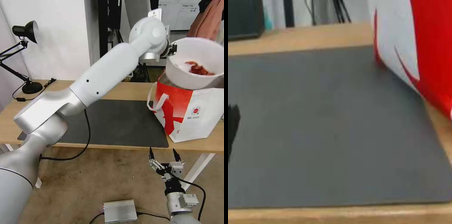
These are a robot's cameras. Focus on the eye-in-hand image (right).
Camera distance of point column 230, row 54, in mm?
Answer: approximately 557mm
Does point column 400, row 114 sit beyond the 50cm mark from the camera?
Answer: no
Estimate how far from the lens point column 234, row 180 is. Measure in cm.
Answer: approximately 21.6cm
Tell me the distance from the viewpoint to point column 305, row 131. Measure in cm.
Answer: approximately 27.3cm
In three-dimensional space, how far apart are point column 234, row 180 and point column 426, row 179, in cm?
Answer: approximately 14.2cm
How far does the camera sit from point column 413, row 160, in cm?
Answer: approximately 22.6cm
